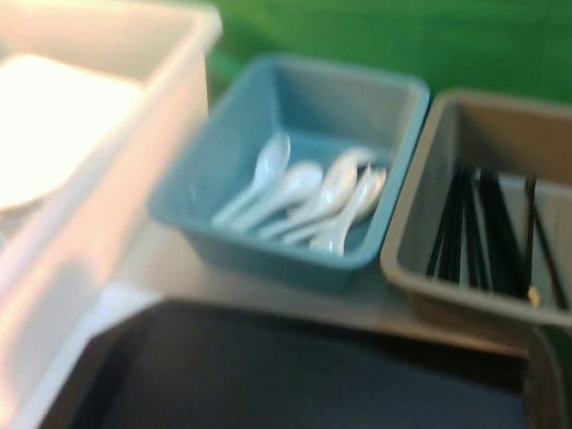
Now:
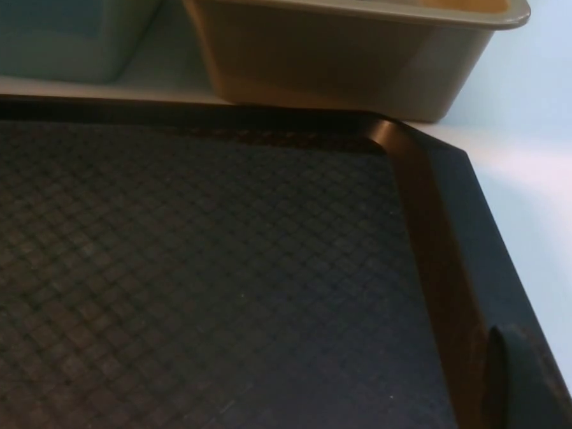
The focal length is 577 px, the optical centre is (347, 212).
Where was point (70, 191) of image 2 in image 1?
[316, 405]
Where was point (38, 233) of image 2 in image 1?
out of view
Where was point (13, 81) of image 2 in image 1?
[281, 293]
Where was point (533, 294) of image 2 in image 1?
out of view
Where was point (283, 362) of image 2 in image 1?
out of view
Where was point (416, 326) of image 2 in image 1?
out of view
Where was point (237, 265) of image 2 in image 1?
out of view
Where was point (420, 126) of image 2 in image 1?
hidden
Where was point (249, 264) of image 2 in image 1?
out of view
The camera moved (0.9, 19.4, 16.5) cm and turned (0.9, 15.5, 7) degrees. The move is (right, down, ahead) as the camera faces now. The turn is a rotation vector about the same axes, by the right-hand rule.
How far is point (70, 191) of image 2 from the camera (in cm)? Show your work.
In image 1: (316, 405)
Lens distortion: small
With the camera's turn undone = (316, 405) rotated by (-0.9, -15.5, -7) degrees = (179, 437)
Shift in y = 437 - 191 = 246 px
Pixels from centre = 437 - 212 = 225 px
Depth = (focal length * move down - pixels from centre * move ahead) / shift = (577 * 19.4 - 225 * 16.5) / 246 = (11193.8 - 3712.5) / 246 = 7481.3 / 246 = 30.4 cm
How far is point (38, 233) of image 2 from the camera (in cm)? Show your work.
In image 1: out of view, so can't triangulate
Estimated depth: about 28.1 cm
